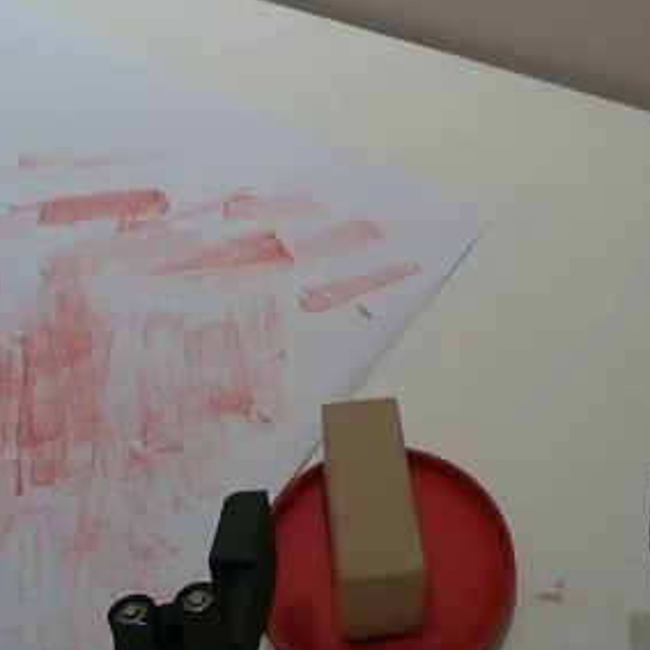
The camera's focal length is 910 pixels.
Operator: I'd like to know the width of the stamp. (in mm)
Robot: 19
Operator: Find the depth of the stamp. (in mm)
Robot: 204
Operator: Measure the stamp for me, longest side. (in mm)
Robot: 55
